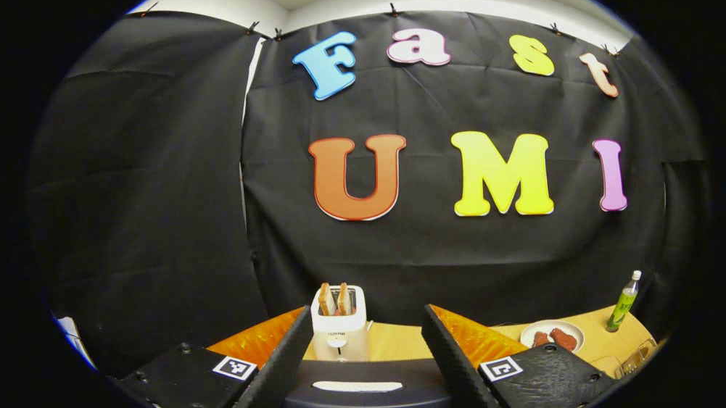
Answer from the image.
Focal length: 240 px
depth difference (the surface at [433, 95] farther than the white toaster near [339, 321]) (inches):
10
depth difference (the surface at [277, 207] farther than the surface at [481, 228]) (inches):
5
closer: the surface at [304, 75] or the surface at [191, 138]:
surface at [191, 138]
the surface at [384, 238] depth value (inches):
27
